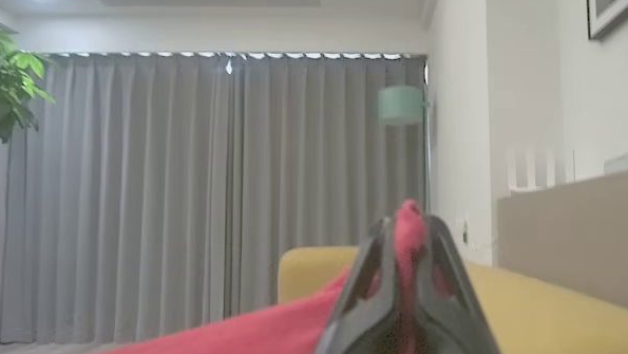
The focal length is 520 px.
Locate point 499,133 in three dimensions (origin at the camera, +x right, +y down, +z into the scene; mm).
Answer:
(662, -157, 1791)

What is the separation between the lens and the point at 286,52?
394.1 centimetres

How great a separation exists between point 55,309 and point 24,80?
5.153ft

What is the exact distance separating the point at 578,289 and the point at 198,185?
318.0 cm

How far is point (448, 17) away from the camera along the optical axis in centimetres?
277.7

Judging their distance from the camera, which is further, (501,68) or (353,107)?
(353,107)

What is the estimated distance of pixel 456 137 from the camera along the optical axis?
2565 mm

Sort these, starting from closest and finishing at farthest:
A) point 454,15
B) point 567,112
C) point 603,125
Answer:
point 603,125 < point 567,112 < point 454,15

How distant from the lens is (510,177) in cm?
172.0

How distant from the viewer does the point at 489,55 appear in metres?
1.834

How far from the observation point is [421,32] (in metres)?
3.844

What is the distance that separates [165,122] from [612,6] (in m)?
3.244

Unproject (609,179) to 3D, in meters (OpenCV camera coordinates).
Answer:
(0.547, 0.003, 0.893)

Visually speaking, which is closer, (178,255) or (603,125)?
(603,125)

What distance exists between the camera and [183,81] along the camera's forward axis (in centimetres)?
400.7

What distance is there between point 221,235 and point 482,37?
246.6 centimetres

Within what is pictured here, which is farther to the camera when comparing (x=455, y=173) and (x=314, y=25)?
(x=314, y=25)

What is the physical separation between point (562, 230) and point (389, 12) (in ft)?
9.676

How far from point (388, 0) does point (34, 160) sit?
275.7 cm

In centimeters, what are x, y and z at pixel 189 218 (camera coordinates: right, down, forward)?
(-86.4, 29.5, 388.0)

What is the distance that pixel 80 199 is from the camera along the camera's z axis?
398.3 centimetres

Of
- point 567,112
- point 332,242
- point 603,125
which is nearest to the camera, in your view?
point 603,125

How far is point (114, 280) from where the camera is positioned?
3.880 meters
